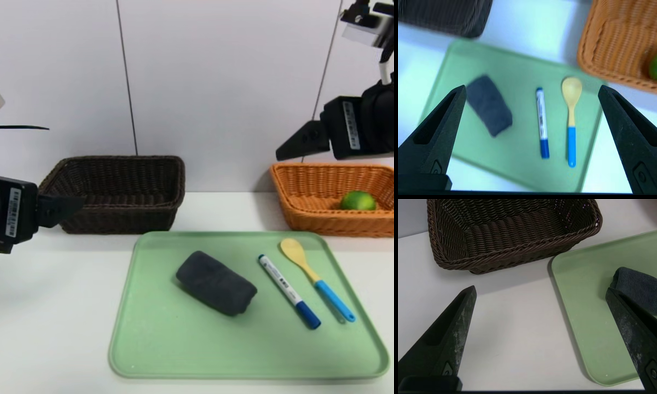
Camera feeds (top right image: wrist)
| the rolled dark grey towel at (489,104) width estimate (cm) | 6.4 |
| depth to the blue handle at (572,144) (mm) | 344 |
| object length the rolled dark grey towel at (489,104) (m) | 0.121 |
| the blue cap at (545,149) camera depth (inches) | 13.9 |
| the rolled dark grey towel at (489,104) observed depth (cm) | 35.2 |
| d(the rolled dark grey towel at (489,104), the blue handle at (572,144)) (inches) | 7.1 |
